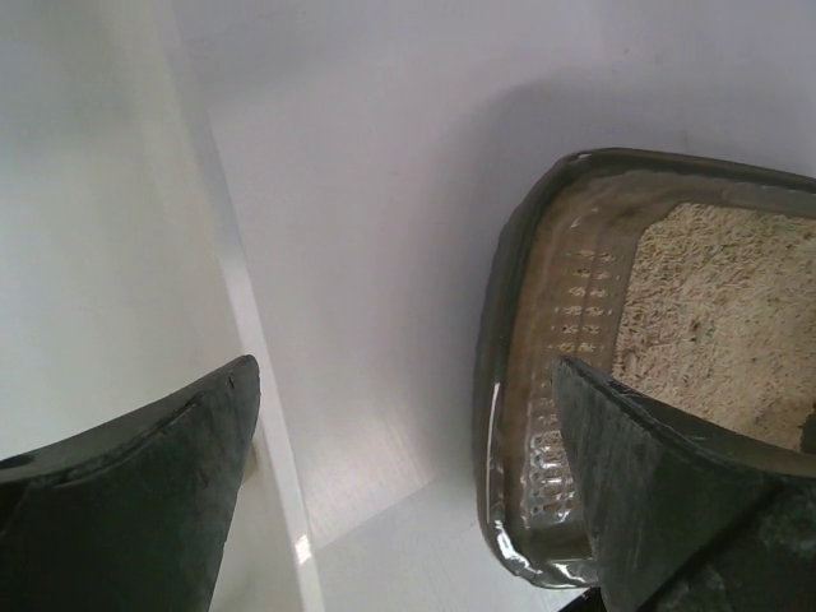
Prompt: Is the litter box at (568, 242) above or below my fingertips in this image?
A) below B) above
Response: B

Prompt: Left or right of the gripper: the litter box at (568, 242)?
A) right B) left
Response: A

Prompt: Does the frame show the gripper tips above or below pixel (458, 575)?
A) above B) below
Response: A

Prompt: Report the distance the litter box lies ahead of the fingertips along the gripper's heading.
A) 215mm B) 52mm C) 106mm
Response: C

